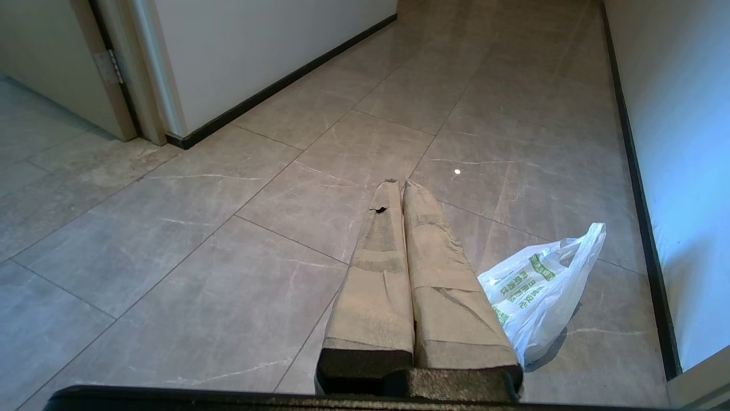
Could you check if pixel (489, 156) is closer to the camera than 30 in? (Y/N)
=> N
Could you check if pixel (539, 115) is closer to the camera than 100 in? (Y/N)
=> Y
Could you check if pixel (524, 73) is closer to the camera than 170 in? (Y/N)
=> Y
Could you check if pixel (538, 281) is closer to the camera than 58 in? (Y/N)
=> Y
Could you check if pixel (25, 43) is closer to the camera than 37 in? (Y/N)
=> N
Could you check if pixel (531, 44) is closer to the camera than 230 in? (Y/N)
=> Y
